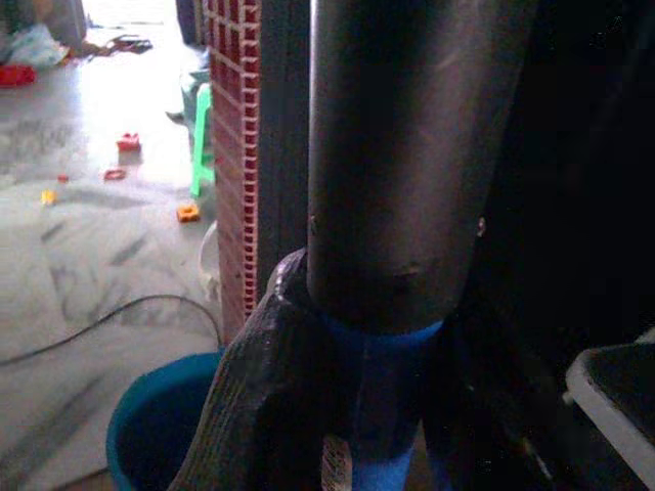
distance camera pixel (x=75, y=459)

32.0in

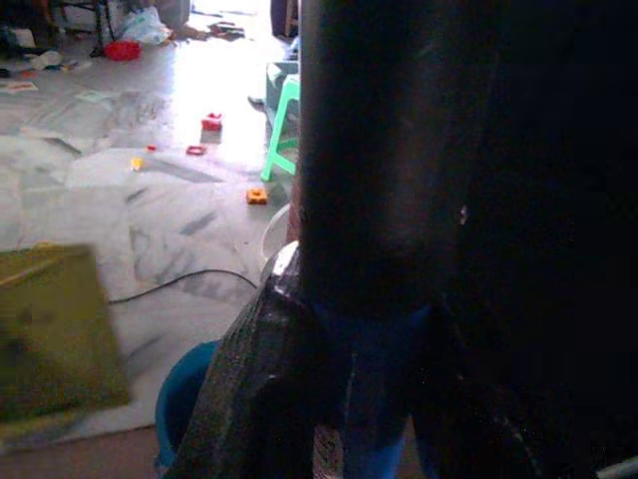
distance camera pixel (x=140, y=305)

41.0in

